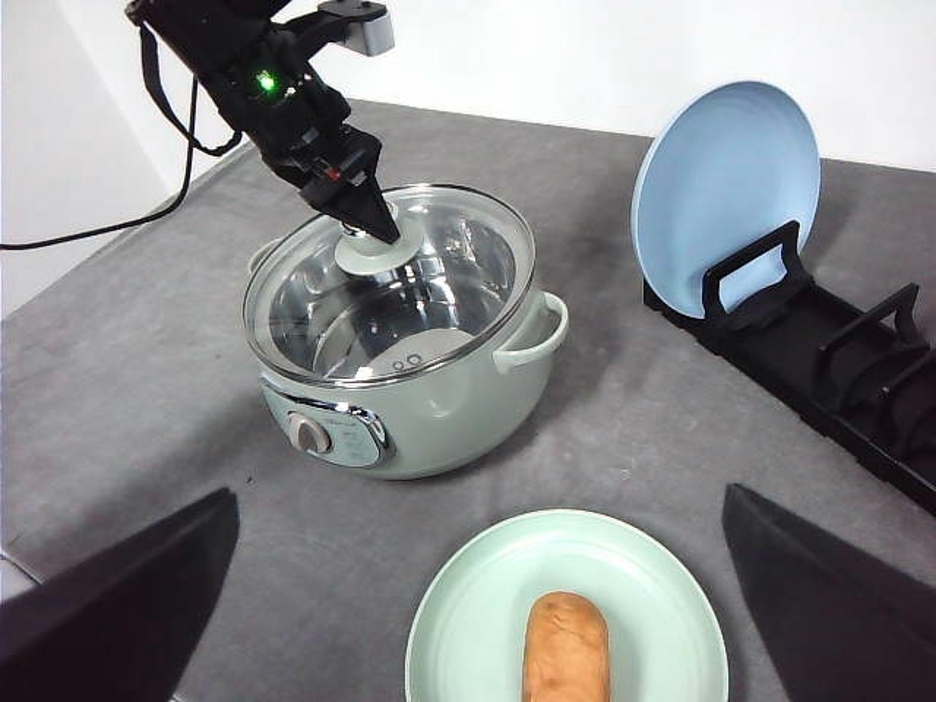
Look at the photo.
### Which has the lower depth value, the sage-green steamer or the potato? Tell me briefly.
Should be the potato.

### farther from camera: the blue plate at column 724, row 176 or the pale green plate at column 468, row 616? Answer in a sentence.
It's the blue plate.

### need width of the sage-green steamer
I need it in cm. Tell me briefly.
About 22.2 cm, judging by the image.

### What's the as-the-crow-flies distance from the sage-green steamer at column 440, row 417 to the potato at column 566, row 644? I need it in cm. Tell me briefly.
17.2 cm

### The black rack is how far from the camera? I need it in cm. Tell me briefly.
54.1 cm, roughly.

